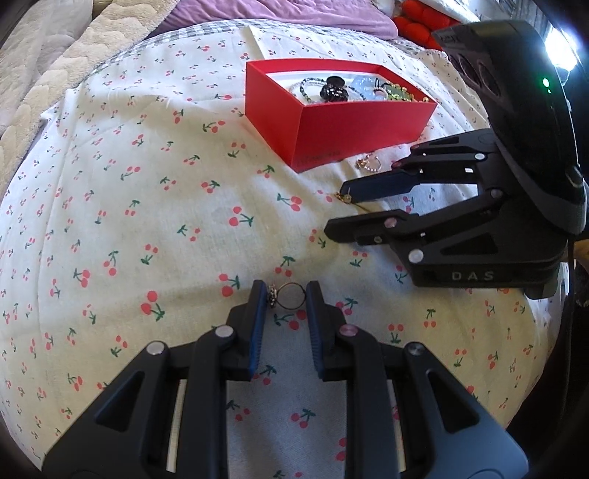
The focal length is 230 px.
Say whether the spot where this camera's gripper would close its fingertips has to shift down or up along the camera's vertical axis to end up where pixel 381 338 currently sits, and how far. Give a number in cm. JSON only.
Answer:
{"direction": "down", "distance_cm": 2.4}

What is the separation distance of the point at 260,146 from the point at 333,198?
66 mm

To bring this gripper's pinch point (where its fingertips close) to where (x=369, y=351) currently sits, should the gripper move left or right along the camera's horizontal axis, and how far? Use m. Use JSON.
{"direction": "right", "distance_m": 0.029}

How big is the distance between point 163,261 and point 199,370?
0.079 metres

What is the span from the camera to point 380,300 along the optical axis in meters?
0.121

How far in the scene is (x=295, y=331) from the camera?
108mm

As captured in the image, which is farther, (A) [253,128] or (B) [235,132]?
(A) [253,128]

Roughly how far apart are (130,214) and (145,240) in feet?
0.089

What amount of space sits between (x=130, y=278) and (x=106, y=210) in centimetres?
6.3

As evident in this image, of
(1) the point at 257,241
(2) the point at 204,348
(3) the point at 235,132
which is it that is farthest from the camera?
(3) the point at 235,132

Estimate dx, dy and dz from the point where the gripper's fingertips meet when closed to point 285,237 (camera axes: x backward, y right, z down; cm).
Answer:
(-0.4, 0.1, -3.2)

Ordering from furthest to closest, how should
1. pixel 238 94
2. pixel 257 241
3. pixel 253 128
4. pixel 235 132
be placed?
1. pixel 238 94
2. pixel 253 128
3. pixel 235 132
4. pixel 257 241

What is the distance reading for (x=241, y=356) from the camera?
0.070m

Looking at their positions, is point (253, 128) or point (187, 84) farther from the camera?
point (187, 84)

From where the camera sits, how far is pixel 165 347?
0.213 feet

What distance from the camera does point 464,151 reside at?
0.112m

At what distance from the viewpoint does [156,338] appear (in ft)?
0.317

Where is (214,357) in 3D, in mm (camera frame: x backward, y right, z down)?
(-63, -23, 41)

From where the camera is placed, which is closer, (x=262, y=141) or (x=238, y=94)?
(x=262, y=141)

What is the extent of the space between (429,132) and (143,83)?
0.375 m

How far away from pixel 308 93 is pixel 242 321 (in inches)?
6.87

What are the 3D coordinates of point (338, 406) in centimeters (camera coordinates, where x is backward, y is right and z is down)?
(-8.7, 2.7, 8.8)

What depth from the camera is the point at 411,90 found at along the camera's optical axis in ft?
0.630

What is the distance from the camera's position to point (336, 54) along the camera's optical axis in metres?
0.301

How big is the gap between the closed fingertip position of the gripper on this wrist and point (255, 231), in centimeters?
4.0

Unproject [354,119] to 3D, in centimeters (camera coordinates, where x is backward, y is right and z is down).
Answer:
(-14.4, 5.0, -8.2)

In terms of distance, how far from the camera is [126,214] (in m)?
0.130
